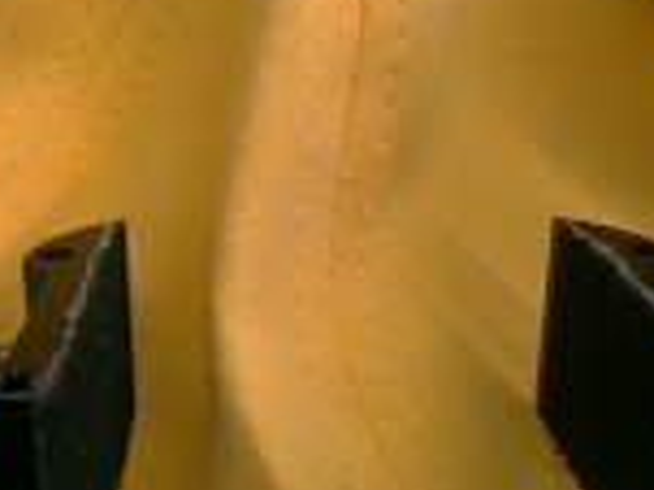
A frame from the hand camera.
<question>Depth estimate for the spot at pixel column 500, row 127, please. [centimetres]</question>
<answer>About 10.9 centimetres.</answer>
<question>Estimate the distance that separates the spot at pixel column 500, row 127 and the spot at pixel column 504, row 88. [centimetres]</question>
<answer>About 0.6 centimetres.</answer>
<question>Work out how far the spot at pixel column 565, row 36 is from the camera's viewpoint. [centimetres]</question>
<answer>About 10.1 centimetres.</answer>
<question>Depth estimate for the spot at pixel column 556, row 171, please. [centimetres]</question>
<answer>About 10.5 centimetres.</answer>
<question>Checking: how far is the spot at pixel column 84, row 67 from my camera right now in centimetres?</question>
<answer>About 11.2 centimetres.</answer>
